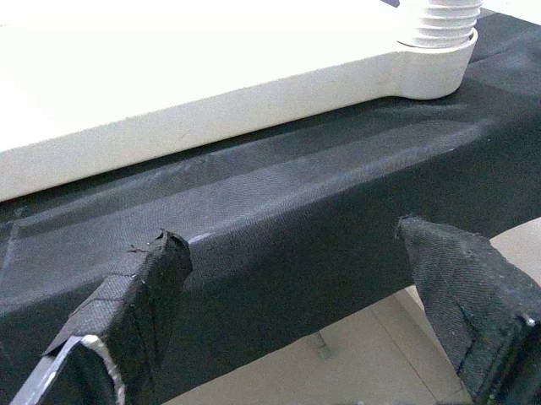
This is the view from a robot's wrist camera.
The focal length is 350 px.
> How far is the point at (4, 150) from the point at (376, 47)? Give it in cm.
25.5 cm.
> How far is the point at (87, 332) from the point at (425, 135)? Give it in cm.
23.0 cm.
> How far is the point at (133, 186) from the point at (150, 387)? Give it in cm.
17.2 cm.
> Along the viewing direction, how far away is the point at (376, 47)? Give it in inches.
9.7 in.
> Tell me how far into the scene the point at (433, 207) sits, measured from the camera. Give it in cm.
23.6 cm.
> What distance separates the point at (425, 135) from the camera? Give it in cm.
23.3 cm.
